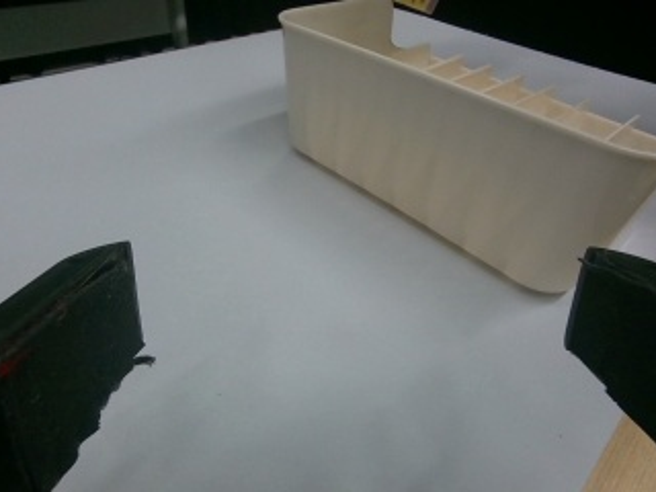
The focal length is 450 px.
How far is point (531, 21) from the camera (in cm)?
67.5
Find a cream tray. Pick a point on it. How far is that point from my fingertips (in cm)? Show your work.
Where the fingertips would meet: pixel (349, 275), depth ≈ 11.4 cm
Cream tray: pixel (527, 177), depth ≈ 20.2 cm
Ahead = object depth − fingertip depth = 20.2 − 11.4 = 8.8 cm
Right of the fingertips ≈ 8.9 cm
Down from the fingertips ≈ -3.9 cm
Distance = √(ahead² + right² + down²) = √(8.8² + 8.9² + (-3.9)²) = 13.1 cm
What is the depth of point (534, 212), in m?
0.209
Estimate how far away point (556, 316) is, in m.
0.226
